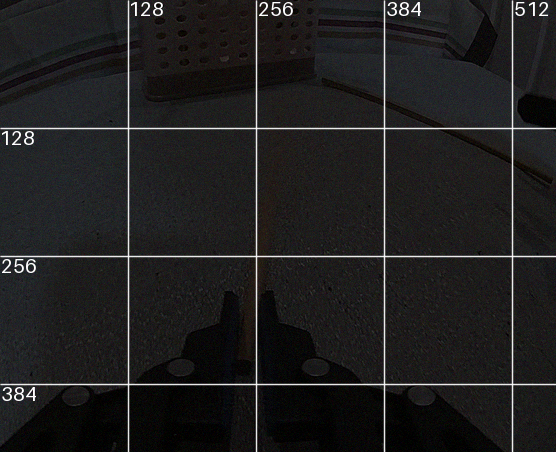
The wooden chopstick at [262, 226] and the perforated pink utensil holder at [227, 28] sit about 21.2 centimetres from each other.
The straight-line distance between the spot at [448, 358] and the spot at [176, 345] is 11.0 centimetres.
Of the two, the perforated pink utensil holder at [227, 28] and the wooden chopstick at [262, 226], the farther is the perforated pink utensil holder.
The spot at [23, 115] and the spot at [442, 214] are 39.3 centimetres apart.
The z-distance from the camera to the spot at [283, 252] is 15.8 centimetres.
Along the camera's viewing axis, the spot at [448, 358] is 12.0 centimetres out.
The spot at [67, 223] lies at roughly 16.2 centimetres from the camera.
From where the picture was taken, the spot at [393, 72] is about 39.0 centimetres away.
